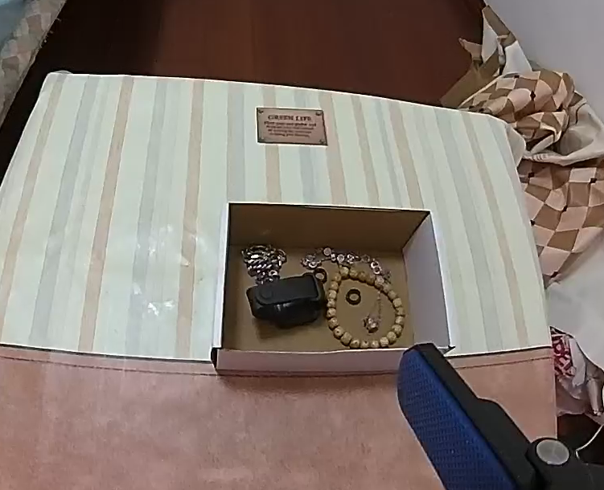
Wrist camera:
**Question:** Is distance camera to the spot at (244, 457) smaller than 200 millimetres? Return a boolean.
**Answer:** false

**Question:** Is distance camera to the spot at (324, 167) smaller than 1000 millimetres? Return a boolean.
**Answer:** true

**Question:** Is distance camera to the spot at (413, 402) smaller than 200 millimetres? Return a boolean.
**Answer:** true

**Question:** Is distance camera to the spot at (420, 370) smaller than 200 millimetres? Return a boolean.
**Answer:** true

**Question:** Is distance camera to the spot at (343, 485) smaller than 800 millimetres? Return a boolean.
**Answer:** true

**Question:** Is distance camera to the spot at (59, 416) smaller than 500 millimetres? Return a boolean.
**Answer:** true

